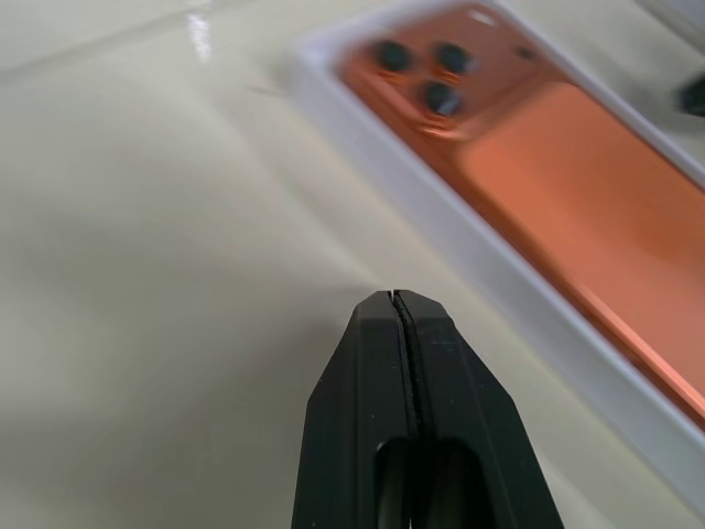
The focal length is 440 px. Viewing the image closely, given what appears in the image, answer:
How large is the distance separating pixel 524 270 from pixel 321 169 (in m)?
0.065

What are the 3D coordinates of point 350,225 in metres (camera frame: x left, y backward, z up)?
(0.001, -0.124, 0.011)

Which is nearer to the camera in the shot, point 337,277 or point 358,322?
point 358,322

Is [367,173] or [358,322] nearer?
[358,322]

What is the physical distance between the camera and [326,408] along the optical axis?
0.207 ft

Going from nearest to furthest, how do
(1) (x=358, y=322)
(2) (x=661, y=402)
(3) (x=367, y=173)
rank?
(1) (x=358, y=322) → (2) (x=661, y=402) → (3) (x=367, y=173)

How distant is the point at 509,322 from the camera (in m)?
0.122

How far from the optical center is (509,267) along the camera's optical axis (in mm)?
117

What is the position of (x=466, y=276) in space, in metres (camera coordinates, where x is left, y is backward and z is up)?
(-0.032, -0.125, -0.003)

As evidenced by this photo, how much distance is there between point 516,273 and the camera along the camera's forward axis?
11.7 centimetres

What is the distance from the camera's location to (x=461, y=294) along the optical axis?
0.122 metres

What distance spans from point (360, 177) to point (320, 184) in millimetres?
13

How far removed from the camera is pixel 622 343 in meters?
0.113

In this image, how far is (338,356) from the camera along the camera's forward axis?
0.073 m

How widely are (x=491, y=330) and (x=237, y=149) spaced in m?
0.089

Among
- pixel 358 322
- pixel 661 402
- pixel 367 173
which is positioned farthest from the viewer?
pixel 367 173

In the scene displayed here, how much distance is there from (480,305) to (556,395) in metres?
0.031

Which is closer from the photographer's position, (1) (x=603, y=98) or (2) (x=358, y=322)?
(2) (x=358, y=322)

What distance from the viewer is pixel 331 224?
0.122 m

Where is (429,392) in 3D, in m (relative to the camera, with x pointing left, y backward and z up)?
(-0.011, -0.062, -0.018)

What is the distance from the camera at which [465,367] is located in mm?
67

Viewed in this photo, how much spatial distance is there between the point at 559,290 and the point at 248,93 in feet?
0.355
